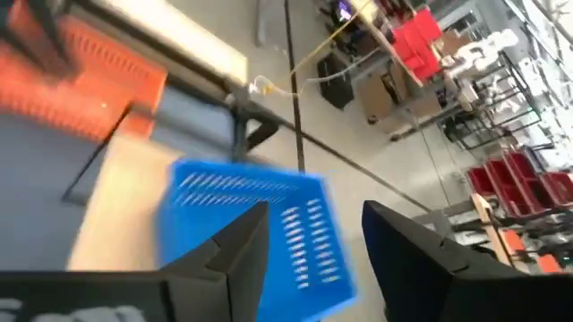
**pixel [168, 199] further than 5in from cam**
yes

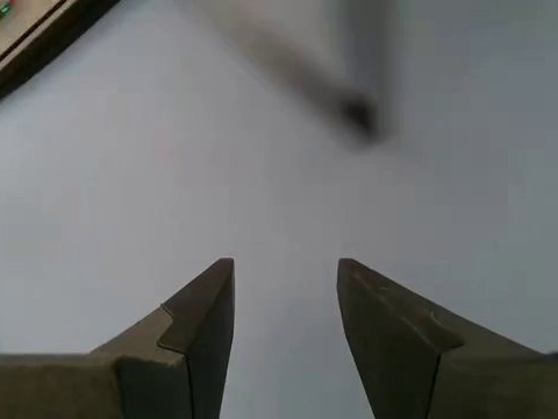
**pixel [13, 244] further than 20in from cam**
no

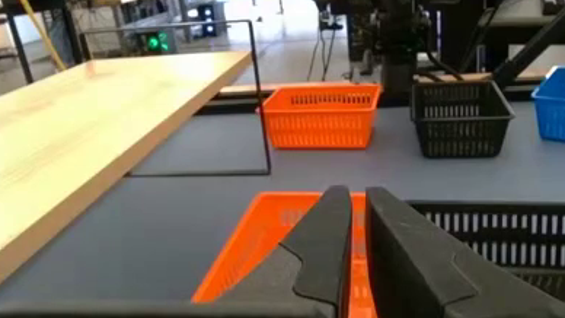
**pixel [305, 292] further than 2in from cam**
yes

